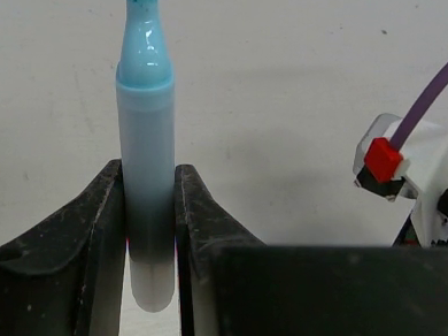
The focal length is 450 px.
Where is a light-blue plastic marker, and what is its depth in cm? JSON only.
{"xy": [146, 67], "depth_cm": 10.4}
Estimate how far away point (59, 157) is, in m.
0.351
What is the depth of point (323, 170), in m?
0.407
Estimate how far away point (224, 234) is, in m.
0.086
